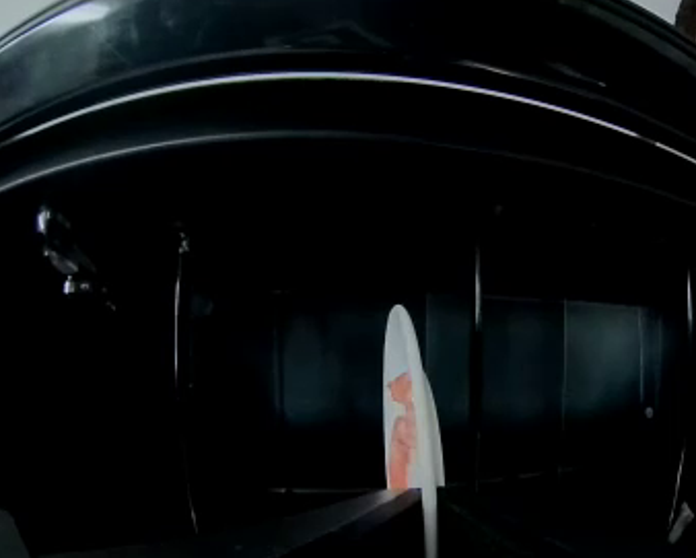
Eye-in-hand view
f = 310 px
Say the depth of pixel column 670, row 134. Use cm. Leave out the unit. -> 9.3
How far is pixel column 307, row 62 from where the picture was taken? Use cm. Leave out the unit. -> 11.1
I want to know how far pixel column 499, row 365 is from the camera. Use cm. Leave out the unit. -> 40.2
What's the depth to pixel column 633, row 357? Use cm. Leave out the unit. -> 37.9
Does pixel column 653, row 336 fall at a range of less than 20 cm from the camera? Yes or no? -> no
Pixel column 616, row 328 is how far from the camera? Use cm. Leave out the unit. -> 39.1
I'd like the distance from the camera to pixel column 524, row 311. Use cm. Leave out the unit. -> 41.1
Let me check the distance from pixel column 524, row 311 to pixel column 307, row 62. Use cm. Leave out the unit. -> 42.7
